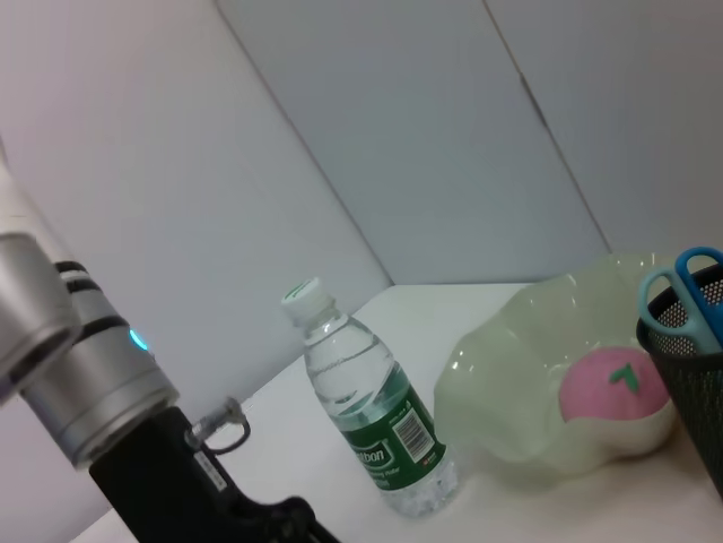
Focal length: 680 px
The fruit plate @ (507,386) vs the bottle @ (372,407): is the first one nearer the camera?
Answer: no
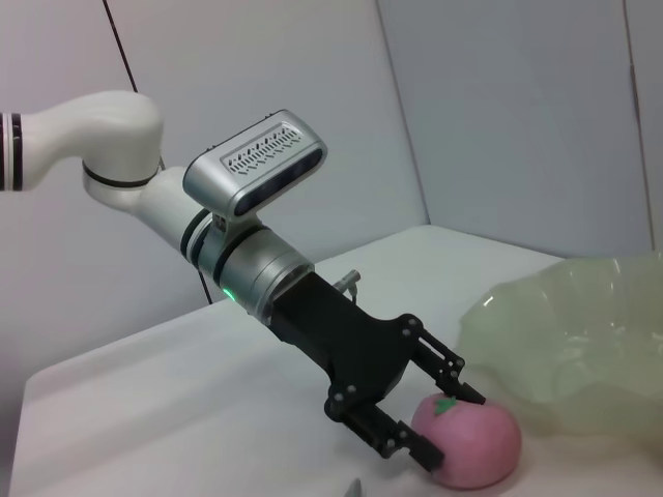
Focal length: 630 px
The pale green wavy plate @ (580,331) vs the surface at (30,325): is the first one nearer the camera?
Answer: yes
